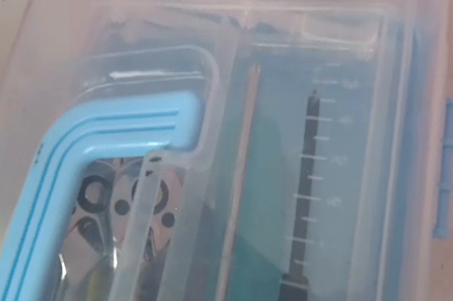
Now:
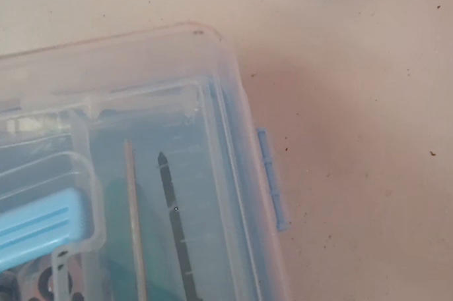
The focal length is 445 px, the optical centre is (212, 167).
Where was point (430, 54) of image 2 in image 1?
out of view
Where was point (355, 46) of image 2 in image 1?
out of view
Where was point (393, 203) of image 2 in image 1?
out of view
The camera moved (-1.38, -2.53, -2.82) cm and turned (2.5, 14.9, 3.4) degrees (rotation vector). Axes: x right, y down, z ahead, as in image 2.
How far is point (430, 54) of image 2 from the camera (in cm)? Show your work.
In image 1: out of view, so can't triangulate
Depth by eye ≈ 31.6 cm
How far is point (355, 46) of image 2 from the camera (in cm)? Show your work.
In image 1: out of view, so can't triangulate
Depth by eye ≈ 32.0 cm
